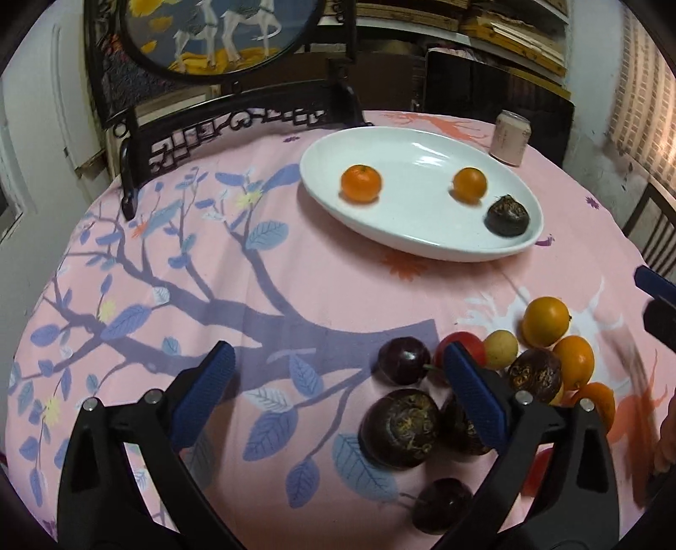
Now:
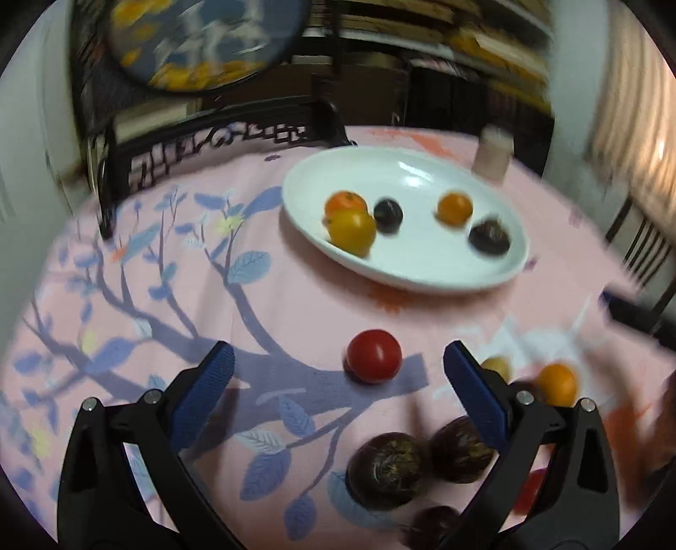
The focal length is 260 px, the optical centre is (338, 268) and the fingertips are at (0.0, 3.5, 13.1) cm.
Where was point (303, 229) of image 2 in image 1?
[321, 200]
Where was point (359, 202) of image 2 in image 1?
[374, 174]
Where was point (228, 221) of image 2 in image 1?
[247, 196]
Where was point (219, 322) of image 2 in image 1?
[235, 286]
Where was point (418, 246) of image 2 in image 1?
[433, 216]
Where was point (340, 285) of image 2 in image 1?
[355, 252]
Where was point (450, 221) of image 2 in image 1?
[464, 195]
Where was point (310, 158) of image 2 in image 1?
[327, 137]
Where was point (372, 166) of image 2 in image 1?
[388, 143]
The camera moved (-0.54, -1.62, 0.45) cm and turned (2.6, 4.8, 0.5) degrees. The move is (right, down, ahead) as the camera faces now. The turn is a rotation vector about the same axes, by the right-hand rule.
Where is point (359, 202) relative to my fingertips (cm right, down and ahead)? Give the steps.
In image 1: (374, 174)
Lens distortion: too large to triangulate
Estimated depth ≈ 22.3 cm
Right of the camera ≈ 1.9 cm
Down from the camera ≈ -5.9 cm
From the fingertips = (right, down, depth) − fingertips = (1.9, -5.9, 22.3) − (0.0, 3.5, 13.1) = (1.9, -9.4, 9.2) cm
Between the fingers? no
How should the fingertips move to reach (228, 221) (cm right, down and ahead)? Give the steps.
In image 1: (247, 196)
Lens distortion: too large to triangulate
Estimated depth ≈ 24.7 cm
Right of the camera ≈ -11.2 cm
Down from the camera ≈ -4.8 cm
From the fingertips = (right, down, depth) − fingertips = (-11.2, -4.8, 24.7) − (0.0, 3.5, 13.1) = (-11.2, -8.3, 11.6) cm
Between the fingers? no
